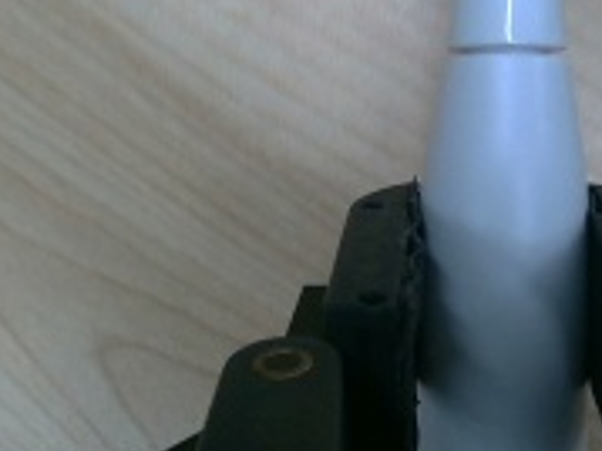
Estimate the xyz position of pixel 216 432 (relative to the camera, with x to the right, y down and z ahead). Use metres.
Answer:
(-0.007, 0.017, 0.065)

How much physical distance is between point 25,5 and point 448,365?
9.7cm

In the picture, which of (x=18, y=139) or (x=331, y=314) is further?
(x=18, y=139)

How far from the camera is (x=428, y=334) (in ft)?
0.309

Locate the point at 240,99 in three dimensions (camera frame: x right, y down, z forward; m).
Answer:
(-0.010, -0.022, 0.129)

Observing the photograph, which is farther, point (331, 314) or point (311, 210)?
point (311, 210)

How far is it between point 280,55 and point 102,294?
0.170 feet

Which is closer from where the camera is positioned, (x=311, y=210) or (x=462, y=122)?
(x=462, y=122)

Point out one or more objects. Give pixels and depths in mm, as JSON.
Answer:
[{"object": "stick", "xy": [502, 132], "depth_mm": 84}]

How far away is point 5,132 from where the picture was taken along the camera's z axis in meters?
0.137

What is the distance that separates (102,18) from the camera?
133mm

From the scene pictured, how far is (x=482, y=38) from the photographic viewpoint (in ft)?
0.275

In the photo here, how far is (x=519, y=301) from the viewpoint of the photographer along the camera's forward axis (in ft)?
0.284

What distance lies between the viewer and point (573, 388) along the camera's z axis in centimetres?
9.1

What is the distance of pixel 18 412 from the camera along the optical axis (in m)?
0.140

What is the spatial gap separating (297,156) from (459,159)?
0.150 ft

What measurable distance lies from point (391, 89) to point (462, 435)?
60 mm

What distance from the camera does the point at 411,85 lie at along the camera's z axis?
12.4 centimetres
